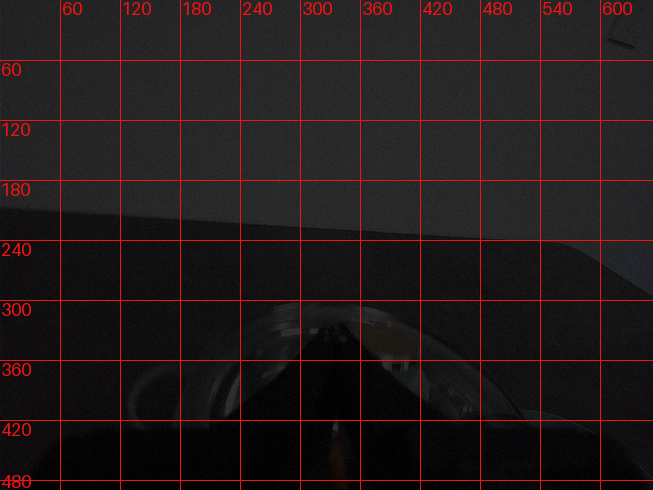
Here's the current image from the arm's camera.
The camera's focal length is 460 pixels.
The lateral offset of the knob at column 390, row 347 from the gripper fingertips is 0.035 m to the right.
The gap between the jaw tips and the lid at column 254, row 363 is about 0.247 m.
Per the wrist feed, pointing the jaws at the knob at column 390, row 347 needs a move down.
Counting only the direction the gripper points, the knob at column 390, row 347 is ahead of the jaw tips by 0.135 m.
